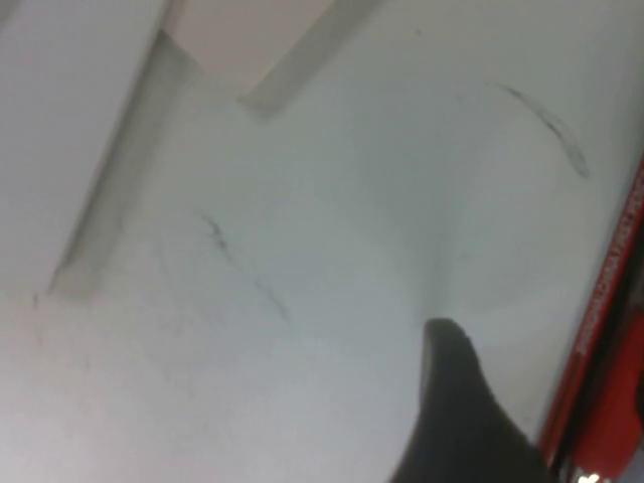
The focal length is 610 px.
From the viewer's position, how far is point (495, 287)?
0.453 ft

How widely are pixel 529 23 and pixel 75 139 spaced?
93 millimetres

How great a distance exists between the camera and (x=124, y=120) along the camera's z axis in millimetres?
125

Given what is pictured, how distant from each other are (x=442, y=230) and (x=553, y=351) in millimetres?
41

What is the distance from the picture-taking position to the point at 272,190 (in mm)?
130

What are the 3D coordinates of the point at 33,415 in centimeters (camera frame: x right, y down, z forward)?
(-6.7, 4.0, 14.7)

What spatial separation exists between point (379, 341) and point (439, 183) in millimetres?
39

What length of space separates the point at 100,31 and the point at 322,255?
63 millimetres

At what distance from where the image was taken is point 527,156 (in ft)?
0.422

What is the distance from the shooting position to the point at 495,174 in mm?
130

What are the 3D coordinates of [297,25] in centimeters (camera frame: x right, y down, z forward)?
(-0.3, -4.4, 12.0)

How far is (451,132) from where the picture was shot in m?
0.127

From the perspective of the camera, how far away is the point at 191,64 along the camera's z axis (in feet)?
0.400

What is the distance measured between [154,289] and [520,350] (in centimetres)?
8.8

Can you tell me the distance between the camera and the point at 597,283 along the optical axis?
0.138 metres

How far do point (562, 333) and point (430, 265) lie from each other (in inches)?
1.43

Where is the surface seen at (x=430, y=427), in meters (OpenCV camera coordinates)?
(0.015, 0.023, 0.077)

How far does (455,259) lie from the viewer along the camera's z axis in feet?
0.445
